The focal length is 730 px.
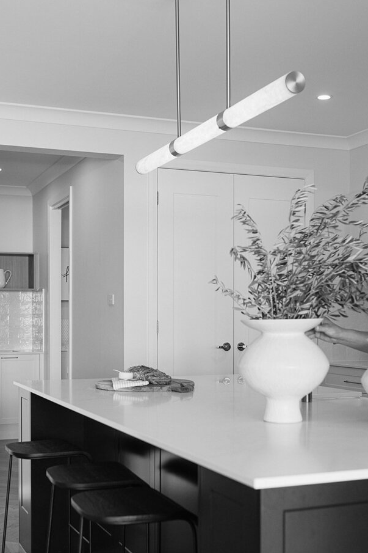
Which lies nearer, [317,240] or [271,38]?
[317,240]

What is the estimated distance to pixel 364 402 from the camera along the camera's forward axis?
300cm

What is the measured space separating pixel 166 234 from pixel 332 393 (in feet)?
8.37

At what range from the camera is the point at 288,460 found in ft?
5.74

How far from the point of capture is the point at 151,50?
4082 millimetres

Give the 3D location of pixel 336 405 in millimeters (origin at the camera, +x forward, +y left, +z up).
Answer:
(2889, -603, -509)

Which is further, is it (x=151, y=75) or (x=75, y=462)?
(x=151, y=75)

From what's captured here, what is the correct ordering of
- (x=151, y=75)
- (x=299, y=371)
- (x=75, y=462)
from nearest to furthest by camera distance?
(x=299, y=371) < (x=75, y=462) < (x=151, y=75)

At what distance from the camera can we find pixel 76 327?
679cm

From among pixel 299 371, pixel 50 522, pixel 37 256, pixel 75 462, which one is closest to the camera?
pixel 299 371

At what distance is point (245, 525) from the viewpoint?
5.49ft

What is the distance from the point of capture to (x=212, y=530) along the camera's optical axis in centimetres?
186

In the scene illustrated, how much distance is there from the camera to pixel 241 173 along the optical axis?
589 cm

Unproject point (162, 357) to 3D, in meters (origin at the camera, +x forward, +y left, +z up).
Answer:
(5.53, 0.17, -0.61)

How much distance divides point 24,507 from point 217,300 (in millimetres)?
2434

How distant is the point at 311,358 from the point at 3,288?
633 centimetres

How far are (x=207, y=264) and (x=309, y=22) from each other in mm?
2398

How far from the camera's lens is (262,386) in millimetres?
2261

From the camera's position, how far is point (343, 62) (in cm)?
425

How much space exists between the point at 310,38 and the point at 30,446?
251 centimetres

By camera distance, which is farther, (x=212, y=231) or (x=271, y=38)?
(x=212, y=231)

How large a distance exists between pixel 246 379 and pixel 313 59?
254 cm

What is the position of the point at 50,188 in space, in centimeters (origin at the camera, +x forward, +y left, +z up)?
(789, 143, 94)
